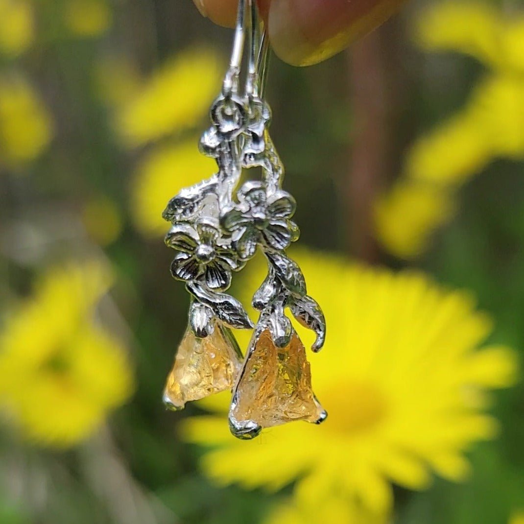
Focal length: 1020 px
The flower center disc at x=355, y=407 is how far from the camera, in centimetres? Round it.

17 cm

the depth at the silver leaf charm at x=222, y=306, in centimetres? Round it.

12 cm

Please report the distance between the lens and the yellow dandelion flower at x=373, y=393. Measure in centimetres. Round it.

18 cm

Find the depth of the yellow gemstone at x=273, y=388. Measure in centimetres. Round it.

12 cm

